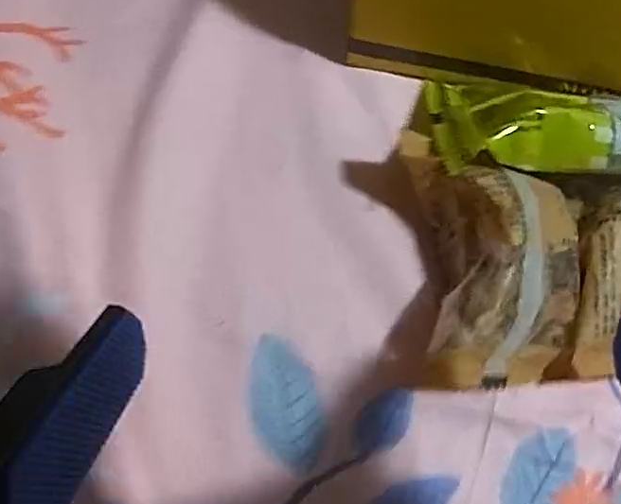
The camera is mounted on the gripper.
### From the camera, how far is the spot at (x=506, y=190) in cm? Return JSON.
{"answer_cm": 16.9}

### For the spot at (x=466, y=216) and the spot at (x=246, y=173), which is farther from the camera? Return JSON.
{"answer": "spot at (x=246, y=173)"}

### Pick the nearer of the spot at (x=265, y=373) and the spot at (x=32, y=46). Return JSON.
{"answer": "spot at (x=265, y=373)"}

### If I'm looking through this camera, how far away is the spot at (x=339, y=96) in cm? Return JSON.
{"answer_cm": 22.9}

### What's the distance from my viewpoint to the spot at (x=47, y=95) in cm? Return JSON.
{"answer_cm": 22.5}

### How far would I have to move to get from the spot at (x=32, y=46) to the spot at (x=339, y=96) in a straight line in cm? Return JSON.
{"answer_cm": 14.1}

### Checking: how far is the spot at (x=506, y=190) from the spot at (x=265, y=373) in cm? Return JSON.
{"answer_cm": 9.9}

